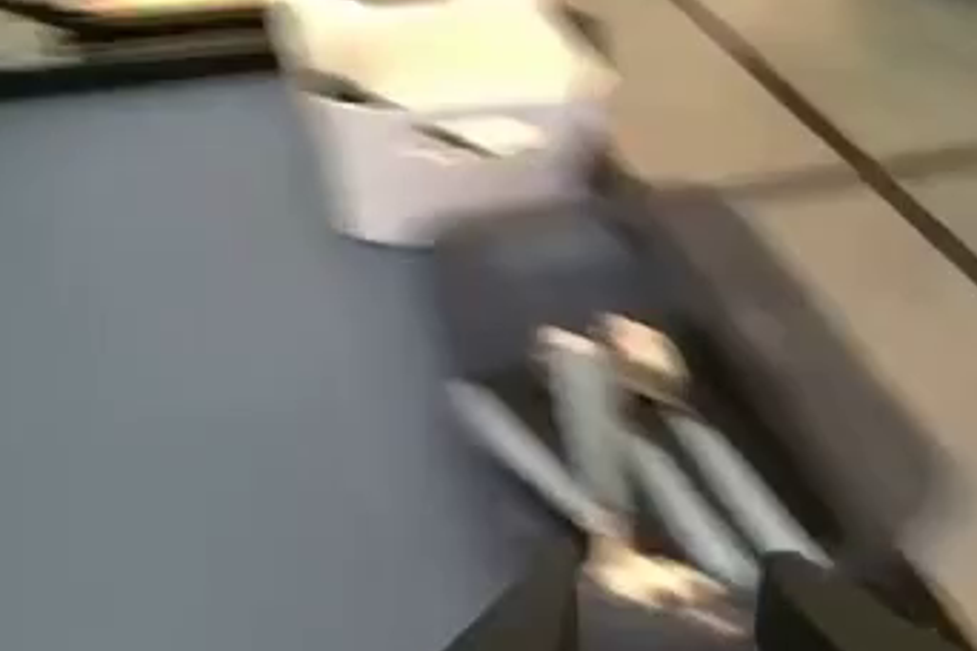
### Because of the black bin at column 818, row 344, which side of the frame is the risky lane, left or right?
Right.

### Ignoring the half of the frame that the spoons at column 681, row 512 is in, which half remains to look at, right or left?
Left.

